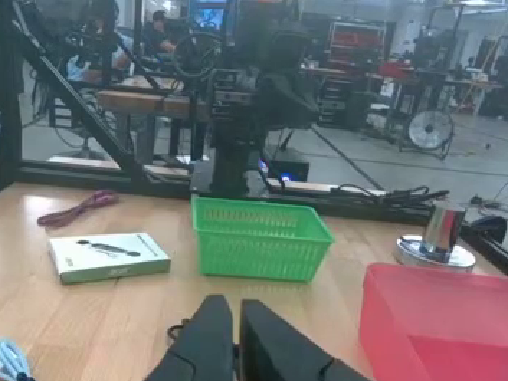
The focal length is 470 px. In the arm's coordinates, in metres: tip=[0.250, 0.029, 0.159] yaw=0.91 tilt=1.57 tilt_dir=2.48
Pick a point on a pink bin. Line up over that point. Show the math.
Pink bin: pixel (490, 347)
Where the gripper would land: below the picture
Offset right in the picture: about 0.280 m
Offset up in the picture: about 0.282 m
Picture right, in the arm's axes = (cos(yaw), sin(yaw)) = (cos(0.91), sin(0.91)) = (0.614, 0.790)
Picture up, in the arm's axes = (-sin(yaw), cos(yaw)) = (-0.790, 0.614)
Move = offset right * picture right + offset up * picture up = 0.280 * (0.614, 0.790) + 0.282 * (-0.790, 0.614) = (-0.051, 0.394) m
Target = tip + move = (0.250, 0.029) + (-0.051, 0.394) = (0.199, 0.423) m
Distance to move = sqrt((-0.051)^2 + 0.394^2) = 0.397 m
Lined up before the move (within 0.02 m)? 0.397 >= 0.02, so no
